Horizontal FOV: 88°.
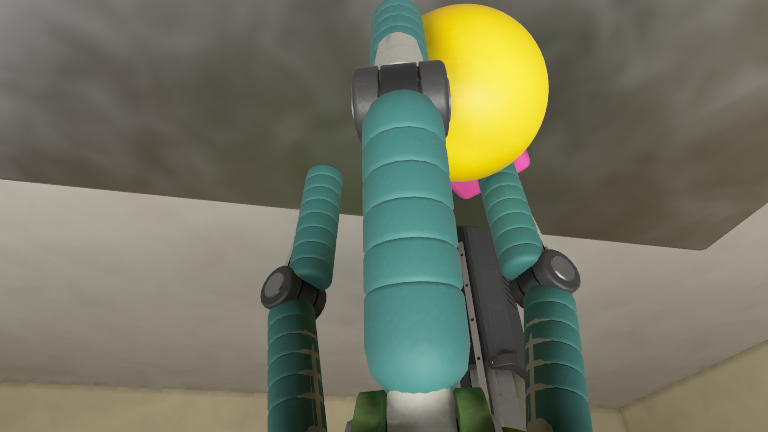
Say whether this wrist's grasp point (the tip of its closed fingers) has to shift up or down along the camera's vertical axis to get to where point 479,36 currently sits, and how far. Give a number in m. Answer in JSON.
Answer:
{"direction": "up", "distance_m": 0.025}

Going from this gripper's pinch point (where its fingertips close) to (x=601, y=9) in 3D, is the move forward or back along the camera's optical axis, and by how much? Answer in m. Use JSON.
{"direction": "forward", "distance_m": 0.087}

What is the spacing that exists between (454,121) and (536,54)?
3.1 centimetres

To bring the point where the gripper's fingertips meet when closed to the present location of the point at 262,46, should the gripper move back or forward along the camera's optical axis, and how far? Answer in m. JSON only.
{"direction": "forward", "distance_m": 0.102}

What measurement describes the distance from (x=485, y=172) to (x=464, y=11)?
4.5cm

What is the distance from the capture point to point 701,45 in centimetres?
23.4

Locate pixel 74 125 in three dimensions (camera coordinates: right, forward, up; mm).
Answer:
(-213, 274, 62)

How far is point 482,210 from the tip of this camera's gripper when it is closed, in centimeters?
22.8

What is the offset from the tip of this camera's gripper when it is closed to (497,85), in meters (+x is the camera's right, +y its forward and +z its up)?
(0.022, -0.028, 0.012)

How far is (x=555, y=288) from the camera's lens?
0.360ft

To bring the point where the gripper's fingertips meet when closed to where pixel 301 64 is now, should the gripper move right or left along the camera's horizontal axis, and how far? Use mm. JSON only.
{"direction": "left", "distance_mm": 57}

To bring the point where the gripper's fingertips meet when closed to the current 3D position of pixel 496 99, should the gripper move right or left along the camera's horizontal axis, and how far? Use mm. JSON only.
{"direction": "right", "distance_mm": 22}

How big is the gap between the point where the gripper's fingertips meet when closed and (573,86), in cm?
17.8

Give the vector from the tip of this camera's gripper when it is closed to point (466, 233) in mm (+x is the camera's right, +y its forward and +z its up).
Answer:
(140, 582, -53)

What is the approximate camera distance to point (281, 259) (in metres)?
1.897

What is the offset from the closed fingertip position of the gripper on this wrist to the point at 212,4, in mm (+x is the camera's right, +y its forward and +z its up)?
(-100, 84, 92)

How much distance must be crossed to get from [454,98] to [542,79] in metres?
0.028

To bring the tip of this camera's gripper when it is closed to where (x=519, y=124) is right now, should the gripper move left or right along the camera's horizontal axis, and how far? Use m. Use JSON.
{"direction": "right", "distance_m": 0.030}

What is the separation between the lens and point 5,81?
0.249m

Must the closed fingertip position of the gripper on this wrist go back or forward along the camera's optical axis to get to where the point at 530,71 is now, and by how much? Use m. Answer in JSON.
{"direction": "back", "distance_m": 0.024}
